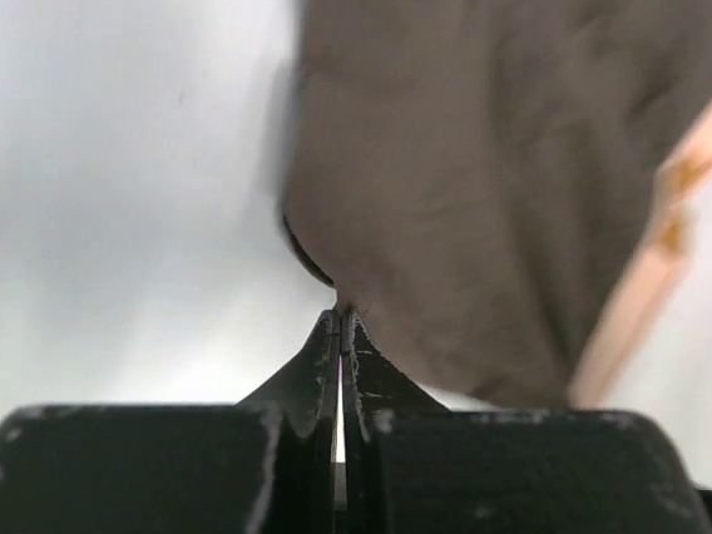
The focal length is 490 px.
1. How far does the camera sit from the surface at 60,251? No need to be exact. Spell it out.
six inches
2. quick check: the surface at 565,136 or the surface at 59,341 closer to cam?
the surface at 59,341
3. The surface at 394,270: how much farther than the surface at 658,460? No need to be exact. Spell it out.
seven inches
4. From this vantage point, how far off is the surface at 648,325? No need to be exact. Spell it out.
eleven inches
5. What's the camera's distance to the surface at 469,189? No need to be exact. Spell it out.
eight inches
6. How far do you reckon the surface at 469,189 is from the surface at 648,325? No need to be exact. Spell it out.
six inches
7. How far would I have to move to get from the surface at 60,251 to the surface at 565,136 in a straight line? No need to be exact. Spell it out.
eight inches
